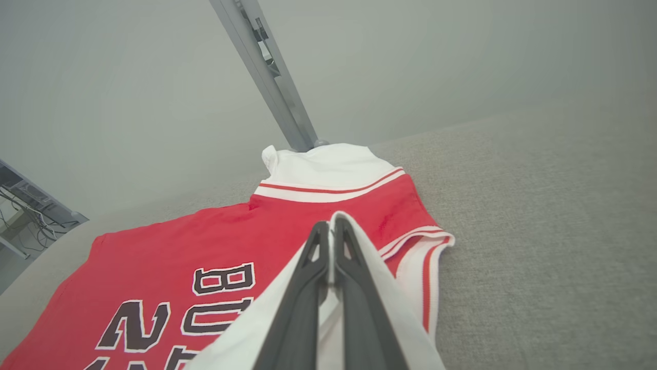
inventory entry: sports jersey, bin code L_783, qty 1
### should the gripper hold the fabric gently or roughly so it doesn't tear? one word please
gently

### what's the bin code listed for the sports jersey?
L_783

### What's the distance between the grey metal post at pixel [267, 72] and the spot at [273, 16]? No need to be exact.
~10 centimeters

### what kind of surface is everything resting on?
a plain grey surface

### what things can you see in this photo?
a jersey, gripper fingers, metal posts, some cables

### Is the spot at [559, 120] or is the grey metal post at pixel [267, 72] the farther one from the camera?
The grey metal post at pixel [267, 72]

